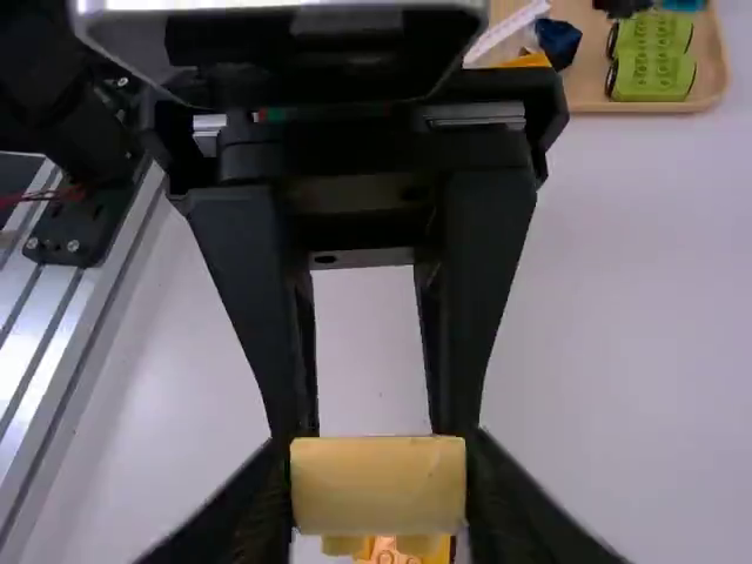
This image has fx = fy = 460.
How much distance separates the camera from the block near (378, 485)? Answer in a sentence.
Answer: It's 3 inches away.
